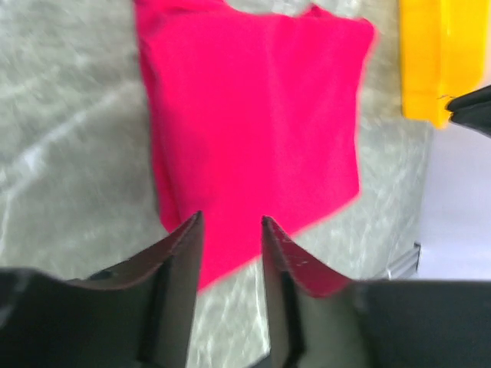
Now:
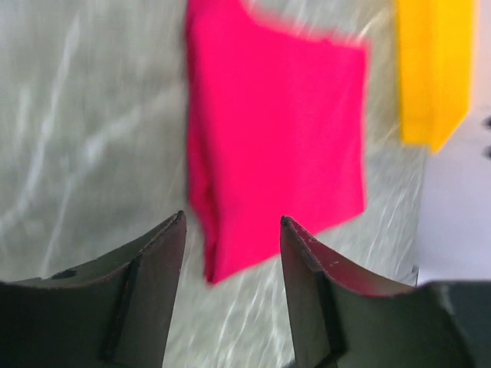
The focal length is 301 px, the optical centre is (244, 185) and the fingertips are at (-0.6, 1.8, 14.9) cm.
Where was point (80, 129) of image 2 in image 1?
[14, 141]
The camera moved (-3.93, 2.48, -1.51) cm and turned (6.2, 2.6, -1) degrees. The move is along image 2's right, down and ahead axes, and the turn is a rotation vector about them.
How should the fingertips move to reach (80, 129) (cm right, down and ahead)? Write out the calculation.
Same point in image 1: (14, 141)
Lens distortion: small
Without the rotation = (14, 141) rotated by (-6.2, -2.6, 1) degrees = (-5, 169)
Shift in x = -5 - 80 = -85 px
Pixels from centre = -5 - 244 = -249 px
Depth = (focal length * move right - pixels from centre * move ahead) / shift = (301 * (-3.93) - (-249) * (-1.51)) / (-85) = (-1182.93 - 375.99) / (-85) = -1558.92 / (-85) = 18.3 cm
Right of the camera = (x - centre x) * depth / focal length = (80 - 244) * 18.3 / 301 = -10.0 cm
Down from the camera = (y - centre y) * depth / focal length = (129 - 185) * 18.3 / 301 = -3.4 cm
From the fingertips = (right, down, depth) - fingertips = (-10.0, -3.4, 18.3) - (-0.6, 1.8, 14.9) = (-9.4, -5.2, 3.4) cm
Is that point where the fingertips would close? no
